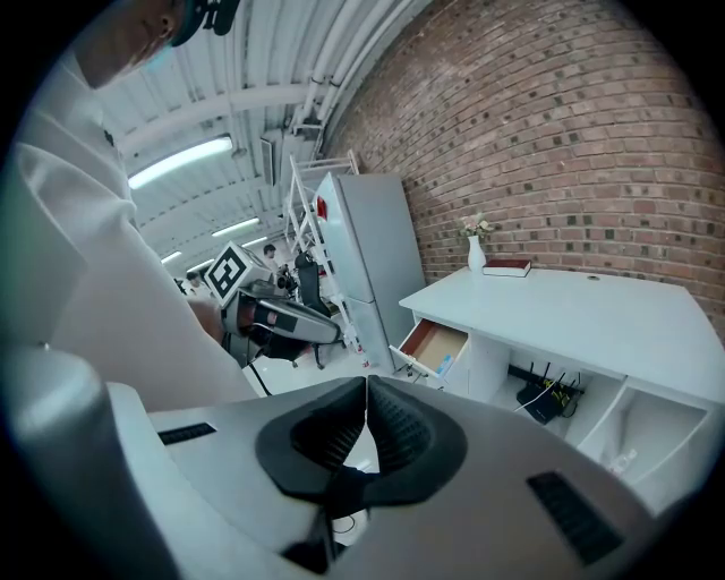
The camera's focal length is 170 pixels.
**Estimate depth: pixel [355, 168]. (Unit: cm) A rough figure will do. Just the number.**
167

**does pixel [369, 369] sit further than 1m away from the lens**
yep

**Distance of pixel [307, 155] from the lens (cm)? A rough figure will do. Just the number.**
232

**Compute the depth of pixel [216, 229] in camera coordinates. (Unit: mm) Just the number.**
4030

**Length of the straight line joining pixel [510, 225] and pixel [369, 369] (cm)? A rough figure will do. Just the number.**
166

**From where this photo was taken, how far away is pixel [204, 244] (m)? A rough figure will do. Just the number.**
3.95

